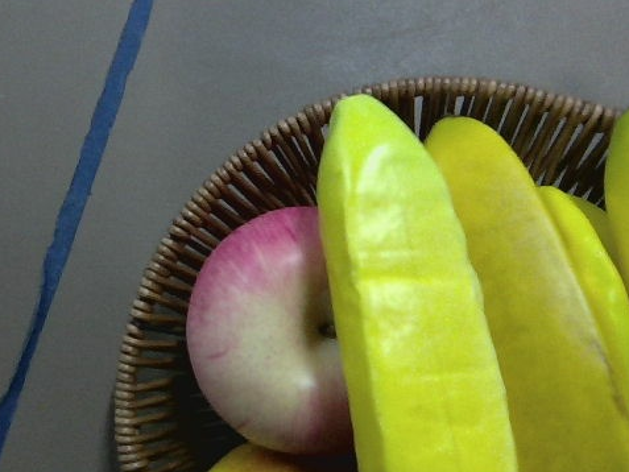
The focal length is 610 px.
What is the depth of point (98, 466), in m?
0.25
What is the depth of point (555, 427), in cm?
14.8
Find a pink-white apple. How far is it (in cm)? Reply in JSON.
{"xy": [261, 343], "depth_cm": 17.4}
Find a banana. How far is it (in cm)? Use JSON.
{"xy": [434, 446], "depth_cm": 13.5}
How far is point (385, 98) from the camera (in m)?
0.22
